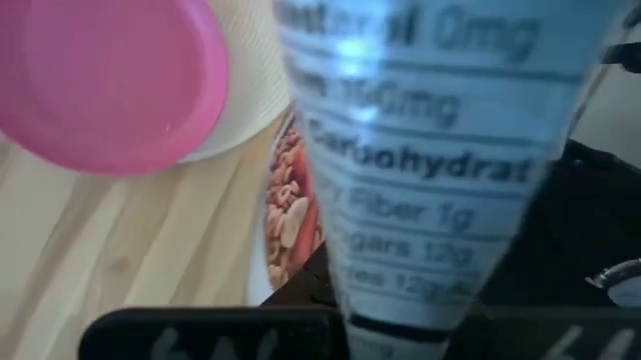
Which is nearer to us in this shot, pixel <176, 278> or pixel <64, 178>?
Pixel <64, 178> is nearer.
How far is pixel <176, 278> to pixel <199, 184>?
About 4.9 inches apart.
Depth estimate for pixel <27, 129>, please.
About 10.6 inches.
Quick one: depth of pixel <199, 184>?
14.3 inches.
Work out how far pixel <59, 279> is from the camera's viewpoint.
That's 13.3 inches.
If I'm looking through this camera, how far away is pixel <17, 35>?
10.1 inches from the camera.
Give me the depth of pixel <52, 182>.
Pixel <52, 182> sits about 11.9 inches away.
